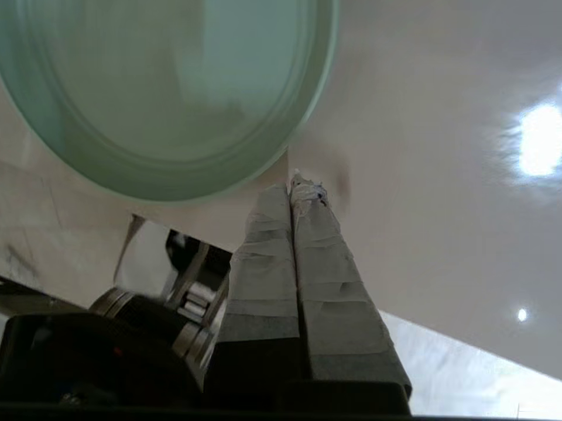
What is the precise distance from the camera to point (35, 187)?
1.284 m

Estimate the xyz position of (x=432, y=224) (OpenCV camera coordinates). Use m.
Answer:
(0.085, 0.008, 0.219)

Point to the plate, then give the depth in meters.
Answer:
(157, 94), 0.216 meters

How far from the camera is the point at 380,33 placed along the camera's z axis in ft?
0.626

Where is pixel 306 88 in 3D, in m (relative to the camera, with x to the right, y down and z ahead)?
(0.013, -0.062, 0.195)

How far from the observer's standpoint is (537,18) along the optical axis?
0.180 metres

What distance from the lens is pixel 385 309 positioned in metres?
0.240

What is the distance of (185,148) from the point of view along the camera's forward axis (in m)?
0.225

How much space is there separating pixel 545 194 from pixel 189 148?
0.195 metres

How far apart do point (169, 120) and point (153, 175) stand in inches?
1.37

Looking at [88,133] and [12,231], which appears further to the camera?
[12,231]

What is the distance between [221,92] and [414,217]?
0.129m

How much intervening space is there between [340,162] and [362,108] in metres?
0.031

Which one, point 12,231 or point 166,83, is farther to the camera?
point 12,231

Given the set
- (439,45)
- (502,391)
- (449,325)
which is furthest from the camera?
(502,391)

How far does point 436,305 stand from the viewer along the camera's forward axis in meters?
0.234

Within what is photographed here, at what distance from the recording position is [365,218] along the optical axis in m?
0.224

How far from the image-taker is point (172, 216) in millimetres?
242
